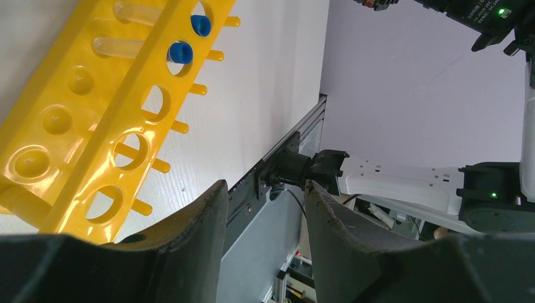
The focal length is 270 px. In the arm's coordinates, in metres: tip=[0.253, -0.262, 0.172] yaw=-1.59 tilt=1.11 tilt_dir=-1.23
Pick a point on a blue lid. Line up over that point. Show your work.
Blue lid: at (181, 50)
Where the gripper would land: (97, 127)
Error right in the image: about 0.030 m
Error up in the image: about 0.058 m
Image right, in the arm's axes = (cos(yaw), sin(yaw)) = (cos(-1.59), sin(-1.59)) = (-0.019, -1.000)
Image up, in the arm's axes = (-sin(yaw), cos(yaw)) = (1.000, -0.019)
Move = error right * image right + error up * image up = 0.030 * (-0.019, -1.000) + 0.058 * (1.000, -0.019) = (0.057, -0.031) m
New position = tip + move = (0.253, -0.262) + (0.057, -0.031) = (0.310, -0.293) m
Length of the move = sqrt(0.057^2 + (-0.031)^2) = 0.065 m
Lined up to begin with (within 0.02 m)? 0.065 >= 0.02, so no
